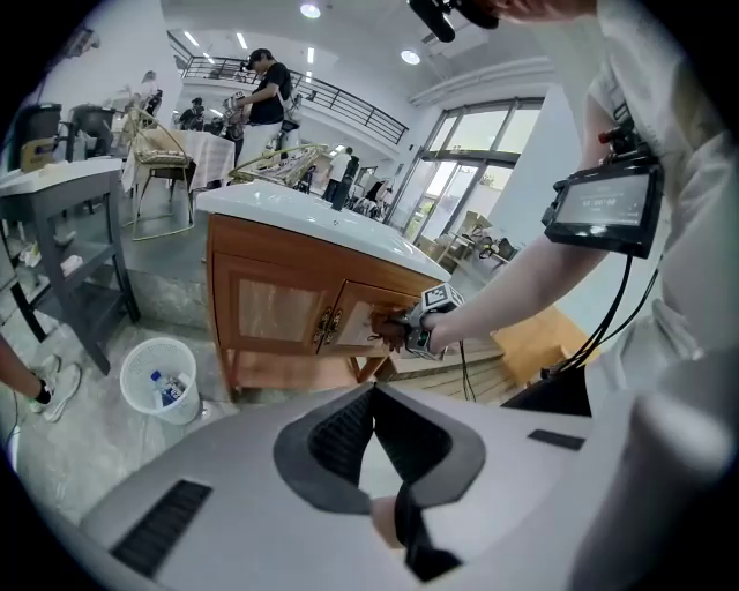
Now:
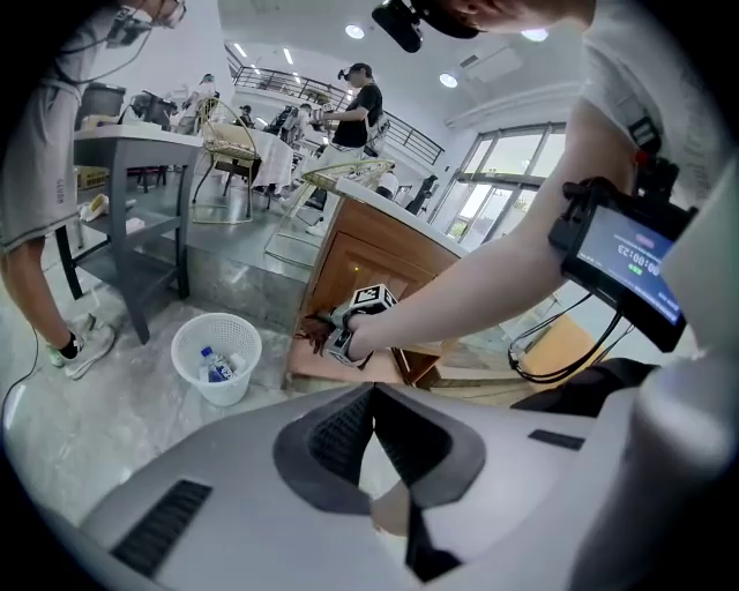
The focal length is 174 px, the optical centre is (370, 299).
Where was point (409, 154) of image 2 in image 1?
[371, 134]
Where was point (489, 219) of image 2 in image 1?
[455, 197]
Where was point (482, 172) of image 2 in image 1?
[446, 149]
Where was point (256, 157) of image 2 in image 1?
[189, 160]
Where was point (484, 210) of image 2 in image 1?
[450, 188]
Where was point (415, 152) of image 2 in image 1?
[377, 132]
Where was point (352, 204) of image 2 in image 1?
[218, 220]
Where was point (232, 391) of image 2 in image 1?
[185, 411]
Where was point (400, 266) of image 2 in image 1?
[295, 275]
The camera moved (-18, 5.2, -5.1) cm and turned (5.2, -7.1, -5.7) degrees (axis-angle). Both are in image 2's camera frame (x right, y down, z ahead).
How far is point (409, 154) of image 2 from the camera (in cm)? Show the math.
In image 1: (371, 134)
Lens distortion: too large to triangulate
Depth ≈ 462.1 cm
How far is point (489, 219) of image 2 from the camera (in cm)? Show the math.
In image 1: (455, 197)
Lens distortion: too large to triangulate
Depth ≈ 321.9 cm
